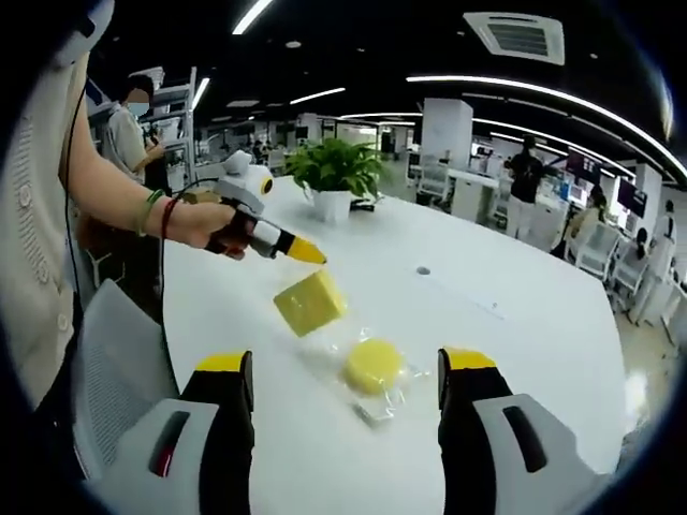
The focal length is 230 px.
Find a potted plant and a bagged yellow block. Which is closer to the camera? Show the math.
Potted plant: pixel (337, 168), depth ≈ 75.7 cm
Bagged yellow block: pixel (313, 303), depth ≈ 28.8 cm
Depths: 28.8 < 75.7
Answer: bagged yellow block
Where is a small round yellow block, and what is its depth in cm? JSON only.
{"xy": [376, 362], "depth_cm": 29.2}
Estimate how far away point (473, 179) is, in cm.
262.2
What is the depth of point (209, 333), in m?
0.36
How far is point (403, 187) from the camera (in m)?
4.71
